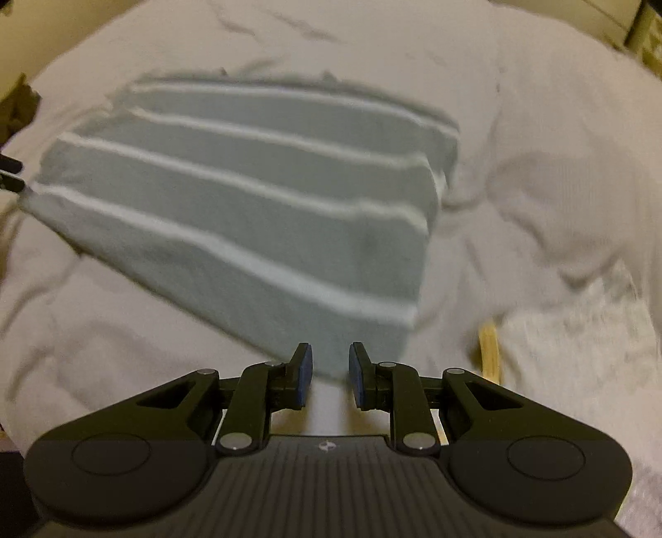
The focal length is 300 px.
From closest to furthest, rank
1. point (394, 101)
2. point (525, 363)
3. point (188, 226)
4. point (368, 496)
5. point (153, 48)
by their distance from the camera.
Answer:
point (368, 496) → point (525, 363) → point (188, 226) → point (394, 101) → point (153, 48)

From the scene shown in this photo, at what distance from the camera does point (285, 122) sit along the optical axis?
0.939 feet

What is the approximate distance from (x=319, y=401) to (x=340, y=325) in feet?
0.154

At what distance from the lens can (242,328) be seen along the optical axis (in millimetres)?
182

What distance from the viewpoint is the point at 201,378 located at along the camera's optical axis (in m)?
0.082

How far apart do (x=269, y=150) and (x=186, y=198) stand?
0.287ft

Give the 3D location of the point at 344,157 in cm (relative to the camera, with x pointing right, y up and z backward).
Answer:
(1.4, 10.9, -26.2)

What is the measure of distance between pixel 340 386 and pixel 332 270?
0.075 meters

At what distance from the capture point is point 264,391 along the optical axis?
0.079 meters

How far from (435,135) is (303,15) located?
1.249 feet

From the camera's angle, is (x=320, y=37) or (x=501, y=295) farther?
(x=320, y=37)

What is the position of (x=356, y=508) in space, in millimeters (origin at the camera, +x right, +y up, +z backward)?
(5, -37, -41)

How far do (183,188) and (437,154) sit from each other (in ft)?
0.756

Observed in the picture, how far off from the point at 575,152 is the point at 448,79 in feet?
0.599

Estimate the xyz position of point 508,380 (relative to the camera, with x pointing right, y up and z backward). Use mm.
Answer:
(107, -59, -157)

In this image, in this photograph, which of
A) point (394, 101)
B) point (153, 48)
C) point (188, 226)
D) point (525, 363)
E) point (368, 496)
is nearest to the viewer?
point (368, 496)

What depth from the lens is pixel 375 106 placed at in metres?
0.290

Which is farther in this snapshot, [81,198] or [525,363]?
[81,198]

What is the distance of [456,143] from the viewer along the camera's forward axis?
0.267 metres

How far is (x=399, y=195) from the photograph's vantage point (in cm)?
24.0

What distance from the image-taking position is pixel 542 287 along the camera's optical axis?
0.653 feet

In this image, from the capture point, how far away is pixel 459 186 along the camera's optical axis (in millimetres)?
249

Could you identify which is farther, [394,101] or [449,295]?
[394,101]
